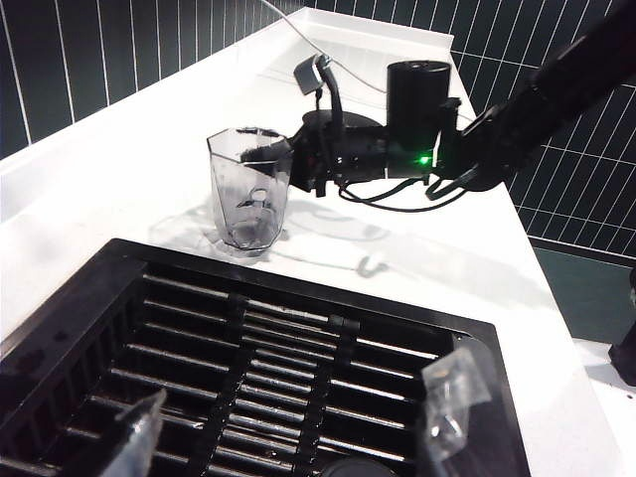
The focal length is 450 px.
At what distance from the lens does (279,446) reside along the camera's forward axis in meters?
0.38

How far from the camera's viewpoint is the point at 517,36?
1.68 metres

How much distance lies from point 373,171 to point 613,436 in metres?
0.32

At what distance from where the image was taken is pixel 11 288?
391 mm

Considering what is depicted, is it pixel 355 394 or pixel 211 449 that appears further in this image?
pixel 355 394

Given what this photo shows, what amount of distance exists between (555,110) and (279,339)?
0.33m

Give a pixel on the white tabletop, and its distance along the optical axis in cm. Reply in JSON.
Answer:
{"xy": [128, 178], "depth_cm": 57.9}

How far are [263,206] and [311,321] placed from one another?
12.0 centimetres

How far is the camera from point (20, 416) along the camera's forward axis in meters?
0.30

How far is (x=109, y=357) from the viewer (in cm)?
40.7

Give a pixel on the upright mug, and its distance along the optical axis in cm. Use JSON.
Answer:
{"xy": [248, 189], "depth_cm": 42.2}

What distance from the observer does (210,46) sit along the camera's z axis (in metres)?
0.91

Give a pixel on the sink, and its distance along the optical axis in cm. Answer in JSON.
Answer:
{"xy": [298, 348], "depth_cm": 44.9}

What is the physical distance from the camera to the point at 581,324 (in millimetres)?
1686

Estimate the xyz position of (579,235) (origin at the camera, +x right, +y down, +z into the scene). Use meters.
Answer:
(1.138, -0.021, 2.038)

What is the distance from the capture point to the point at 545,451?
0.35 m

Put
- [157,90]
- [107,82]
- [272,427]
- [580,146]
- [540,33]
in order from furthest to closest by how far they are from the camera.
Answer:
[580,146] → [540,33] → [157,90] → [107,82] → [272,427]

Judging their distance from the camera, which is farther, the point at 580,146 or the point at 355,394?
the point at 580,146

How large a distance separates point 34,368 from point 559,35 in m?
1.90

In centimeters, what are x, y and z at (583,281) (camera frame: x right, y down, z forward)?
(109.2, 17.9, 192.6)
